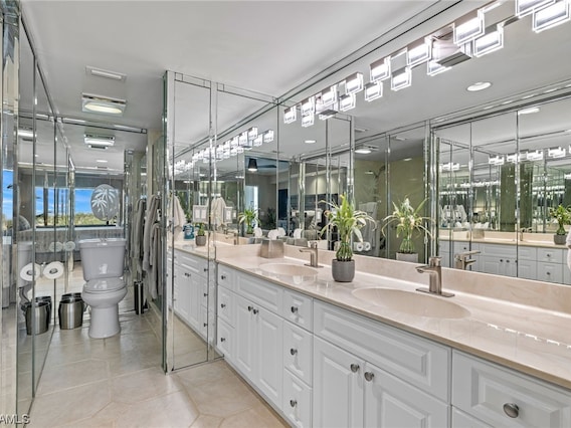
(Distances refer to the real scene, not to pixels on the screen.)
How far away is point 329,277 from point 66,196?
11.9ft

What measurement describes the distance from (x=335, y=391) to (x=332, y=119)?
6.47 ft

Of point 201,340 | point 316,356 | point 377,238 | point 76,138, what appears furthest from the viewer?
point 76,138

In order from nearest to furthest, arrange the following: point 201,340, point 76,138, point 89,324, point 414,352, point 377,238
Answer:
1. point 414,352
2. point 377,238
3. point 201,340
4. point 89,324
5. point 76,138

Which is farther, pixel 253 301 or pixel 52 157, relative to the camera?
pixel 52 157

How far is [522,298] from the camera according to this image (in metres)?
1.43

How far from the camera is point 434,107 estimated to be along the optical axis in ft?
6.03

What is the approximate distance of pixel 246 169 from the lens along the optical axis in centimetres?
306

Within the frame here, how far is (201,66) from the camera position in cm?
244

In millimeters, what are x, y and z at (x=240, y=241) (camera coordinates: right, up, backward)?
(-444, -274, -3059)

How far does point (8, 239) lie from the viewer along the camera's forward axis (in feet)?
5.13

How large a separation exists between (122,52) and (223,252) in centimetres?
176

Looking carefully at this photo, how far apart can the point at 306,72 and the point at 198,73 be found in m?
0.90

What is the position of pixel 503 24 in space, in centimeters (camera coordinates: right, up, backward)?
(107, 93, -151)

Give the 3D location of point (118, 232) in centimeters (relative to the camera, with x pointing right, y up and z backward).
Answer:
(-284, -31, -521)

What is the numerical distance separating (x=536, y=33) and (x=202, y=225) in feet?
8.46

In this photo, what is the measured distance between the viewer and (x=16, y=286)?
5.68 ft

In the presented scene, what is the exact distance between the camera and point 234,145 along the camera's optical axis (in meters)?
3.07

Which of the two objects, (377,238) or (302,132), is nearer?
(377,238)

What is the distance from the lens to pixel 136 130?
13.8 ft

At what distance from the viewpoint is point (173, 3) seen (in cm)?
168

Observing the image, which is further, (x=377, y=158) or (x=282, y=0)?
(x=377, y=158)

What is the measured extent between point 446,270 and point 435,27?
1405 mm
